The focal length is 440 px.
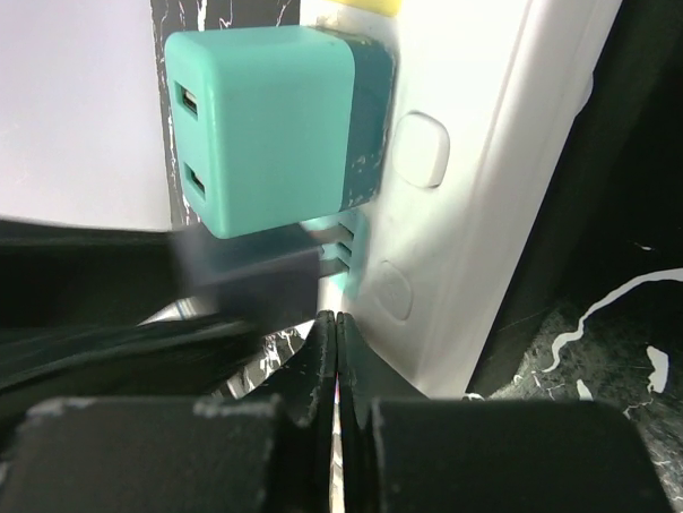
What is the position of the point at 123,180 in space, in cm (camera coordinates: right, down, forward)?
(-25.1, -8.7, 50.9)

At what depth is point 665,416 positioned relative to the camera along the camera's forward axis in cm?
10.0

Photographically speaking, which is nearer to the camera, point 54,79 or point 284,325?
point 284,325

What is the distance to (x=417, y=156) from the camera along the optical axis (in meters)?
0.10

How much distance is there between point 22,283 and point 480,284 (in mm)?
114

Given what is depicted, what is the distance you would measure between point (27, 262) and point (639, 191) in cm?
14.1

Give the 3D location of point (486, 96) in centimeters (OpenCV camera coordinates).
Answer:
(2.7, -3.0, 8.3)

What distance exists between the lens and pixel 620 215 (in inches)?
3.84

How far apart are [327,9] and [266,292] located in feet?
0.24

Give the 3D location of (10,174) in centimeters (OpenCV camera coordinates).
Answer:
(-33.0, -8.1, 43.9)

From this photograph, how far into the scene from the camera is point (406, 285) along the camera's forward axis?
118 mm

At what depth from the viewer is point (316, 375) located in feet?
0.29

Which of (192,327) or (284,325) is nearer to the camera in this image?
(192,327)

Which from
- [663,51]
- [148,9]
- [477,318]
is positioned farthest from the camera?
[148,9]

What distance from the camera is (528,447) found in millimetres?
32

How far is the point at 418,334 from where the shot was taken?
0.391ft

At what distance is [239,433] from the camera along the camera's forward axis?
33 millimetres

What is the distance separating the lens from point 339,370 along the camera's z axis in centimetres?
9.7

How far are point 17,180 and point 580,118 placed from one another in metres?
0.52

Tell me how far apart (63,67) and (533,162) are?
44.8 centimetres

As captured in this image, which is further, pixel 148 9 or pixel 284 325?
pixel 148 9

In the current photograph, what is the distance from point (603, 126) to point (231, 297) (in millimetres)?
94

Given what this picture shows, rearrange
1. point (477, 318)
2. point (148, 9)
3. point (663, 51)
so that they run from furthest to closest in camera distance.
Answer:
point (148, 9), point (477, 318), point (663, 51)
